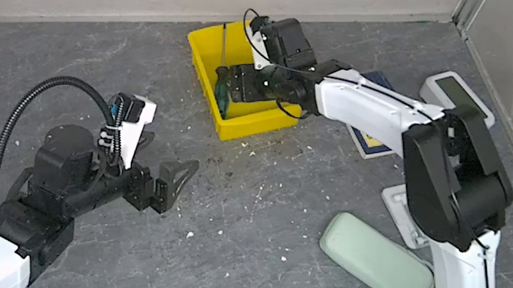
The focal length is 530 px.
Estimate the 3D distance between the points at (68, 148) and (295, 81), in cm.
34.2
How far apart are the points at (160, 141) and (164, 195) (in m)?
0.35
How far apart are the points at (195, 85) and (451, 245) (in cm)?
62.3
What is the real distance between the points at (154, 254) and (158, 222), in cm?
5.6
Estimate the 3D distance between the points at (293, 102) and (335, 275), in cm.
31.8
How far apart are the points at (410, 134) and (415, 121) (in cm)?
3.3
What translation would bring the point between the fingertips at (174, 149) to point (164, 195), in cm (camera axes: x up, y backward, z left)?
-4.4, 9.4, 1.1
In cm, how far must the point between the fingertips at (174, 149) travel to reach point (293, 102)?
18.6
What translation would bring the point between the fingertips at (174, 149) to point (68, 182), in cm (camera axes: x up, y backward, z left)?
-1.3, 16.2, 11.9
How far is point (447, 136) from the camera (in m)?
0.60
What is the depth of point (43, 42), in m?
1.20
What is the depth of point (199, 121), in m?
1.06
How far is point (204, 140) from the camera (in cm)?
102.7
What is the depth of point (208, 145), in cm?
102.4
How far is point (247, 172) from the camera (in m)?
0.99
